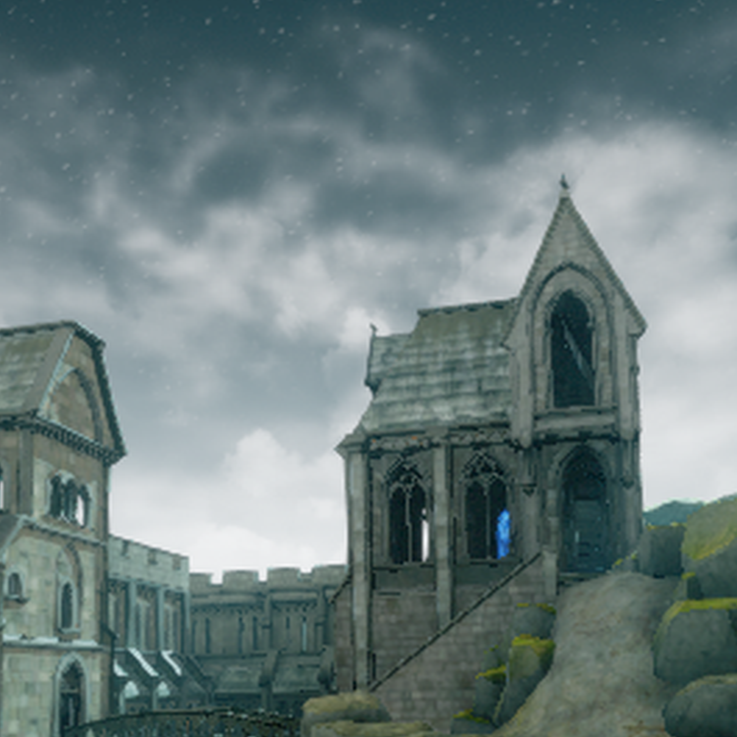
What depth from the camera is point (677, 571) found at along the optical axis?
27.5 meters

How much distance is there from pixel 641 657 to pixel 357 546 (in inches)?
530

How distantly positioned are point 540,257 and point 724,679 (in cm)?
1937

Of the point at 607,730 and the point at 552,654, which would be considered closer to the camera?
the point at 607,730

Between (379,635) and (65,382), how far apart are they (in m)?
16.7

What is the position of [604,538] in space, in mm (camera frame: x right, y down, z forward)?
(10833, 7771, 39636)

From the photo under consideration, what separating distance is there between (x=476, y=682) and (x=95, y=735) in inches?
609

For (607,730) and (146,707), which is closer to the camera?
(607,730)

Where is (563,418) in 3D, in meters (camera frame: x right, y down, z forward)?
(7.41, 2.03, 33.91)

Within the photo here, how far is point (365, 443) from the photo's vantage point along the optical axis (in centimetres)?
3581

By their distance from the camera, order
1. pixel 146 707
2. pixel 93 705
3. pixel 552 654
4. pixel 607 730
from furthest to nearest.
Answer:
1. pixel 146 707
2. pixel 93 705
3. pixel 552 654
4. pixel 607 730

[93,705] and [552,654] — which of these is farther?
[93,705]

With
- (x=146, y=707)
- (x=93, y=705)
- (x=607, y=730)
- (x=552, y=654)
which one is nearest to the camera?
(x=607, y=730)

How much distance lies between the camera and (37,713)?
1252 inches

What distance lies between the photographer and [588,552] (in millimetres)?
42973

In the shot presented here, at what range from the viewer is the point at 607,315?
114ft

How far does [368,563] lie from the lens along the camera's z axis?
34.4 meters

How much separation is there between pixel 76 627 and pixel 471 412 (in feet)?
60.4

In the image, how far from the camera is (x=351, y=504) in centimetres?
3539

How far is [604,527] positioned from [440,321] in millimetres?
11825

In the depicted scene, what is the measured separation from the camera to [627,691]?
2293 centimetres

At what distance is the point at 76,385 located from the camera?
127 ft

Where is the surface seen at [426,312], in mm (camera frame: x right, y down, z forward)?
(2613, -2122, 40441)
